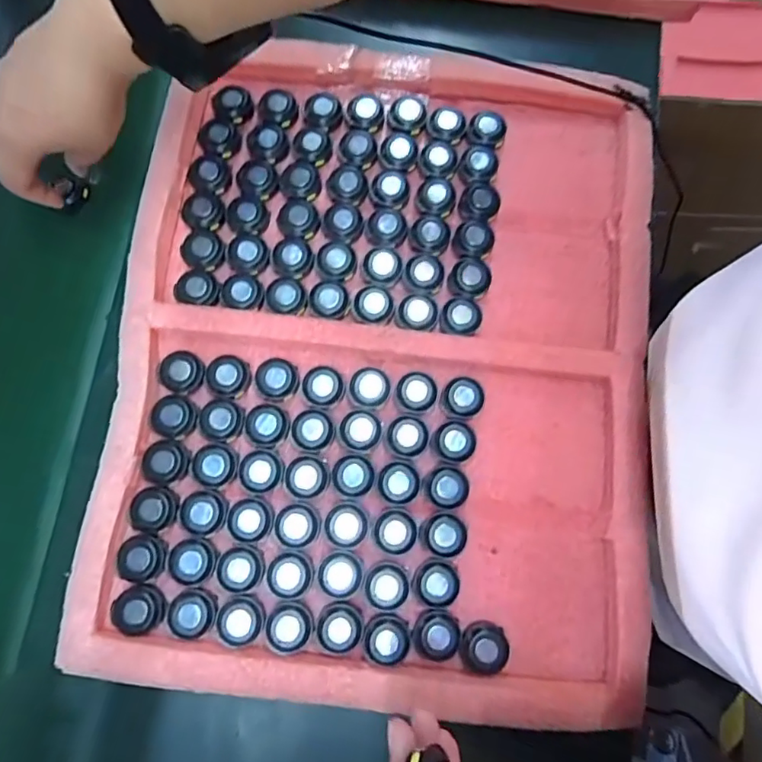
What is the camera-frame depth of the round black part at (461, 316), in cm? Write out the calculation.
Opposite edges: (440, 316), (482, 316)
True size parallel to the image plane: about 3.0 cm
Apparent size = 482 - 440 = 42 px
Focal length: about 530 px
Depth = focal length * true size / apparent size = 530 * 3.0 / 42 = 37.9 cm
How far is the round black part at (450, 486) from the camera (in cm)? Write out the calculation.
Opposite edges: (447, 467), (447, 509)
True size parallel to the image plane: about 2.8 cm
Apparent size = 509 - 467 = 42 px
Depth = focal length * true size / apparent size = 530 * 2.8 / 42 = 35.3 cm
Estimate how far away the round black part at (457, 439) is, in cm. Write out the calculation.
Opposite edges: (434, 442), (476, 442)
True size parallel to the image plane: about 2.8 cm
Apparent size = 476 - 434 = 42 px
Depth = focal length * true size / apparent size = 530 * 2.8 / 42 = 35.3 cm
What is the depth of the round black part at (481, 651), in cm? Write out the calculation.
Opposite edges: (484, 621), (484, 675)
True size parallel to the image plane: about 3.4 cm
Apparent size = 675 - 621 = 54 px
Depth = focal length * true size / apparent size = 530 * 3.4 / 54 = 33.4 cm
